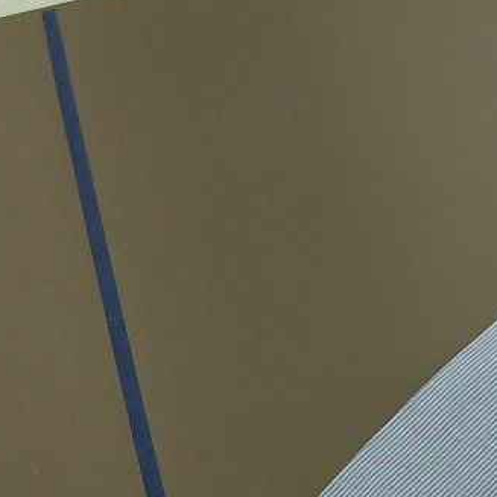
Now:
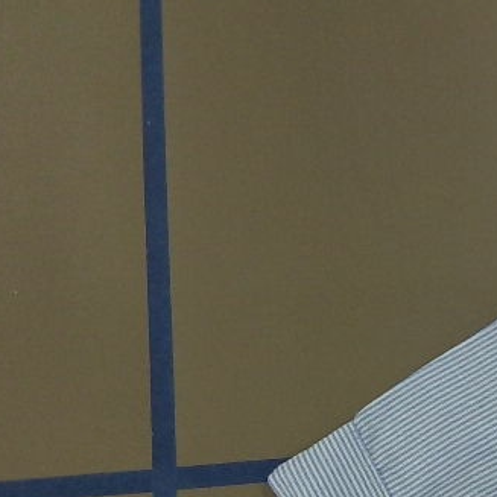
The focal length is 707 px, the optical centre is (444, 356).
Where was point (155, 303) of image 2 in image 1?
[143, 454]
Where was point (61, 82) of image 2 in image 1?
[40, 306]
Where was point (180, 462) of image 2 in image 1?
out of view
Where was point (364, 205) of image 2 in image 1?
[286, 340]
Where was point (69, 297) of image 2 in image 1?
[77, 465]
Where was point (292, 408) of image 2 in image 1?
out of view
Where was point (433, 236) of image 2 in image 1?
[345, 349]
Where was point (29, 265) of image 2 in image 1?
[42, 449]
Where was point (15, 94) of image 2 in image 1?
[8, 324]
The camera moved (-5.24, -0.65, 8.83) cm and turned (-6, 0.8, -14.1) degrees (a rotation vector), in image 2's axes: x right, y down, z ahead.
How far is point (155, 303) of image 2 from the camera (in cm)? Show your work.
Same point in image 1: (143, 454)
Lens distortion: small
Without the rotation = (143, 454) rotated by (6, -0.8, 14.1) degrees = (127, 303)
Disparity in x = 127 − 155 = -28 px
Pixels from centre = 127 − 444 = -317 px
Depth = (focal length × move right − pixels from centre × move ahead) ÷ disparity = (707 × (-5.24) − (-317) × 8.83) ÷ (-28) = (-3704.68 − (-2799.11)) ÷ (-28) = -905.57 ÷ (-28) = 32.3 cm
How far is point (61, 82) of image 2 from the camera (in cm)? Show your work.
Same point in image 1: (40, 306)
Lens distortion: small
Without the rotation = (40, 306) rotated by (6, -0.8, 14.1) degrees = (53, 129)
Disparity in y = 129 − 82 = 47 px
Pixels from centre = 129 − 356 = -227 px
Depth = (focal length × move down − pixels from centre × move ahead) ÷ disparity = (707 × (-0.65) − (-227) × 8.83) ÷ 47 = (-459.55 − (-2004.41)) ÷ 47 = 1544.86 ÷ 47 = 32.9 cm
